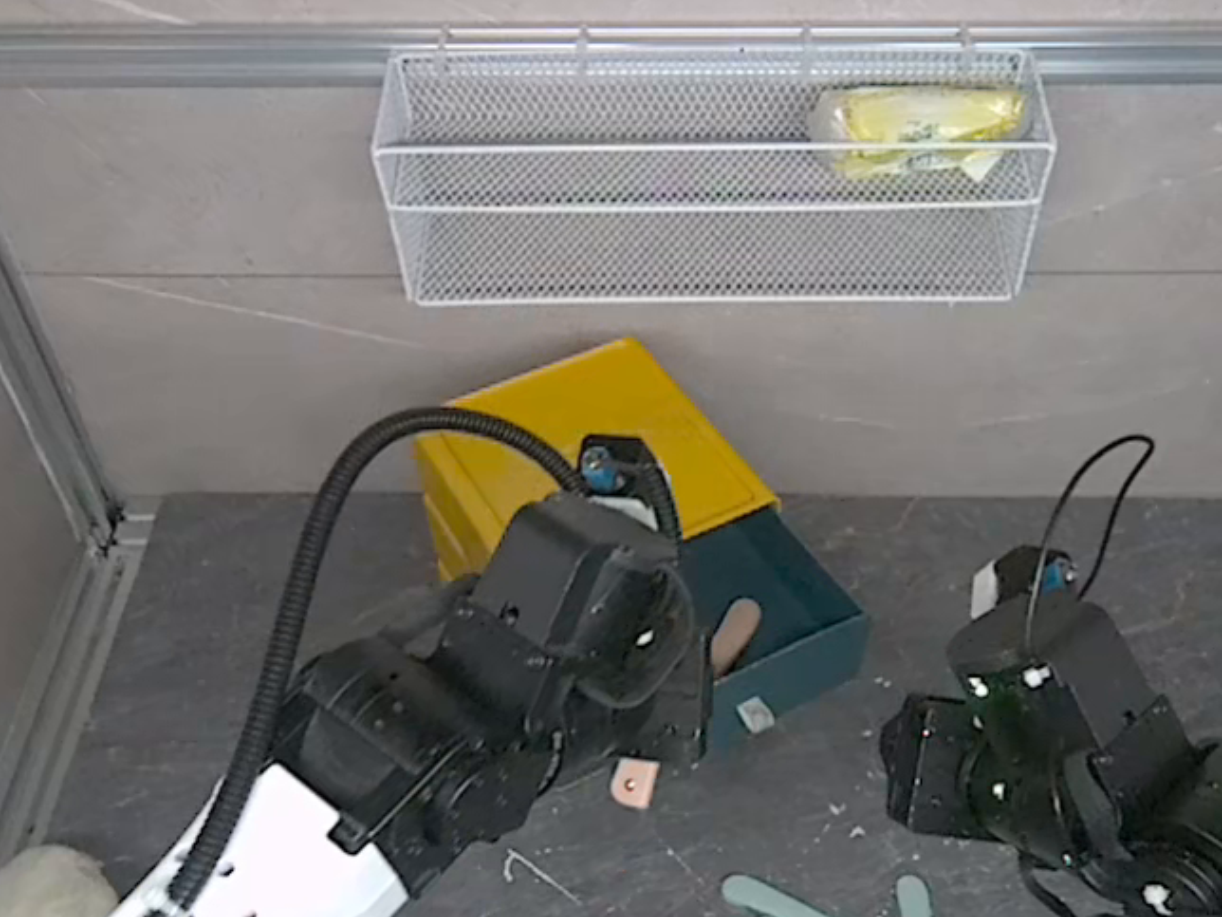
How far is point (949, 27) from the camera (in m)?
0.928
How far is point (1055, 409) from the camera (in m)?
1.190
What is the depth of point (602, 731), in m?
0.564
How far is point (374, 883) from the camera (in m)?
0.466
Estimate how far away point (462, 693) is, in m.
0.501
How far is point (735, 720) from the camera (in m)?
0.865
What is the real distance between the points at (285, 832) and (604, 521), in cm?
15.8
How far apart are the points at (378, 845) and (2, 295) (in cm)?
80.8
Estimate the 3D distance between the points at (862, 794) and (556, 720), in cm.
55.1
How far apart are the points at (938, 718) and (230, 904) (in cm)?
35.3
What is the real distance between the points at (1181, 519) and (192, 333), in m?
0.857
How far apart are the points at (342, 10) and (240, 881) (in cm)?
68.5
